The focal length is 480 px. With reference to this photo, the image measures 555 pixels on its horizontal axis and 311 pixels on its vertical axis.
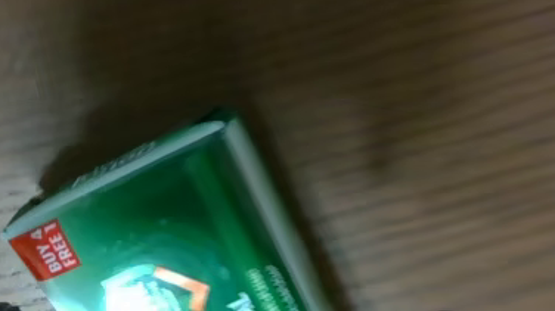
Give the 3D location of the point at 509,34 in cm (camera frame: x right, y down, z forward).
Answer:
(5.4, -2.9, 12.1)

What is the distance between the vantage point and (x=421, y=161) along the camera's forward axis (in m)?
0.127

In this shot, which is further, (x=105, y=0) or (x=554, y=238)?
(x=554, y=238)

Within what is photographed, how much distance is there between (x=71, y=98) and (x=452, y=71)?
9.2 centimetres

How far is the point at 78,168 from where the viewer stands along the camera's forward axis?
11.6 centimetres

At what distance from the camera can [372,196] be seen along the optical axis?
0.128 meters

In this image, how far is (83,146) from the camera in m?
0.115

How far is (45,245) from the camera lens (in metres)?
0.092

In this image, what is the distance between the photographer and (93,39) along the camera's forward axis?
10.9 centimetres

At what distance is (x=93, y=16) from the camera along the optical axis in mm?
107

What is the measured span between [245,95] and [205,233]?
0.127 feet

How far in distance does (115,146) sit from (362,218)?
0.067 m

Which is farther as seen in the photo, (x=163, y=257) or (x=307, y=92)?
(x=307, y=92)

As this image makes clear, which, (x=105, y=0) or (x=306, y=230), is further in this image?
(x=306, y=230)

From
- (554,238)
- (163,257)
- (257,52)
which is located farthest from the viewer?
(554,238)

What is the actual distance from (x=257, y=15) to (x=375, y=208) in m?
0.058

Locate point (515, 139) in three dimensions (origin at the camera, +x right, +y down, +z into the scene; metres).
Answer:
(0.060, -0.004, 0.129)

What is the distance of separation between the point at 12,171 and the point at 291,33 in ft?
0.254

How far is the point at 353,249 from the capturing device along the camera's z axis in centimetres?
13.2

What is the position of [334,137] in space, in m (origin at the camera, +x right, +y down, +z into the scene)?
(0.014, -0.004, 0.123)

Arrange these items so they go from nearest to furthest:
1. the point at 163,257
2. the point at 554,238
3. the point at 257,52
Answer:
1. the point at 163,257
2. the point at 257,52
3. the point at 554,238

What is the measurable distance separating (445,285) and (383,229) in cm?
2.6

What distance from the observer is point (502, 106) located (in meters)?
0.126
